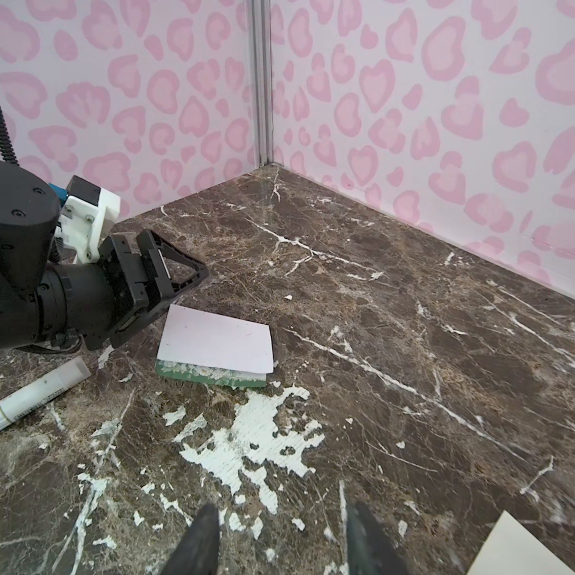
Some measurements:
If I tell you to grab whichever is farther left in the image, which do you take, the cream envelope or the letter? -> The letter.
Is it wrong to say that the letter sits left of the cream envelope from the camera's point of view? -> No.
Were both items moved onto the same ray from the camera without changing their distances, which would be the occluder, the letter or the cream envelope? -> The cream envelope.
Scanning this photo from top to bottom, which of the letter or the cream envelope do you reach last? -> The cream envelope.
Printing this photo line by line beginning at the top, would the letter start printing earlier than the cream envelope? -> Yes.
